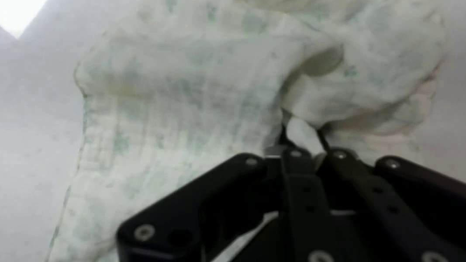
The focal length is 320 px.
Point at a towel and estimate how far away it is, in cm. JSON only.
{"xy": [211, 57], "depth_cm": 14.9}
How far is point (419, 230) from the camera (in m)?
0.078
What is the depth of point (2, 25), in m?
0.164
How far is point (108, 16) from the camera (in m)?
0.162
